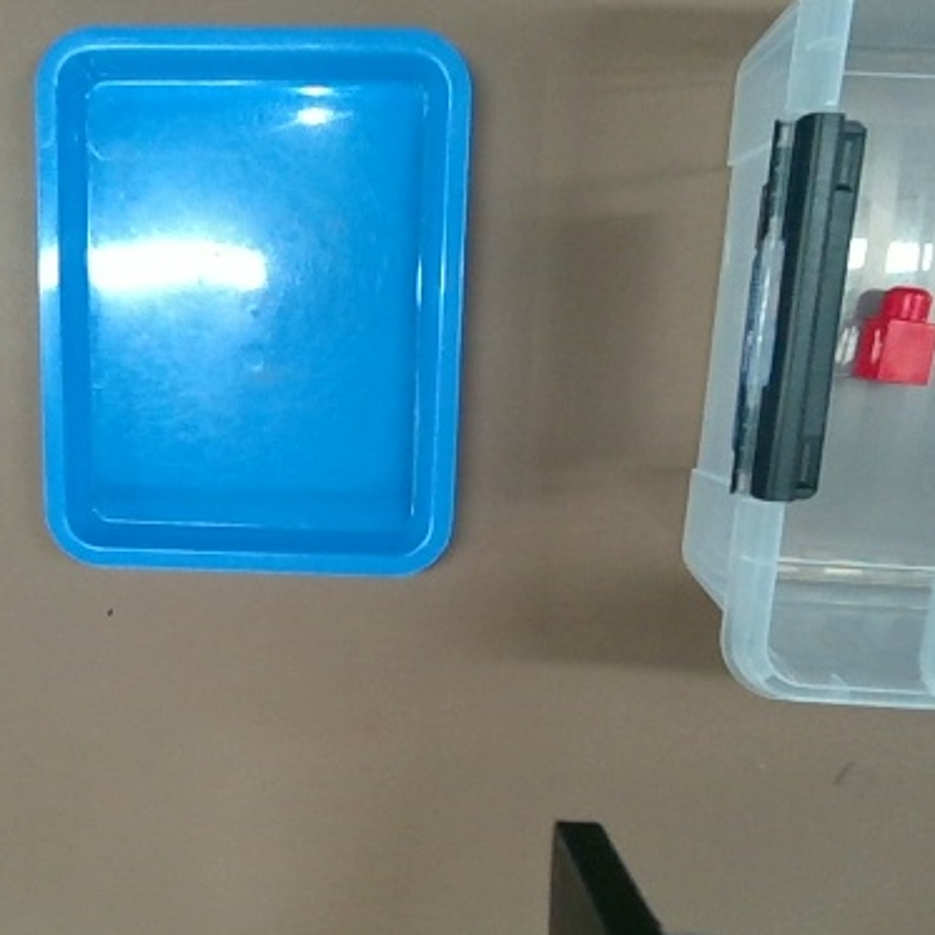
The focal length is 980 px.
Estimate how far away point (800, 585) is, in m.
0.642
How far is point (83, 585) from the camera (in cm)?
67.3
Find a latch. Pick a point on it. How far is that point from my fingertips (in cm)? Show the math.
Where the fingertips would meet: at (265, 879), depth ≈ 16.4 cm
Latch: at (810, 309), depth ≈ 45.3 cm
Ahead = object depth - fingertip depth = 45.3 - 16.4 = 28.9 cm
Right of the fingertips ≈ 23.8 cm
Down from the fingertips ≈ -15.7 cm
Straight-line distance = sqrt(ahead^2 + right^2 + down^2) = sqrt(28.9^2 + 23.8^2 + (-15.7)^2) = 40.6 cm
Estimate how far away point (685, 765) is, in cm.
67.7
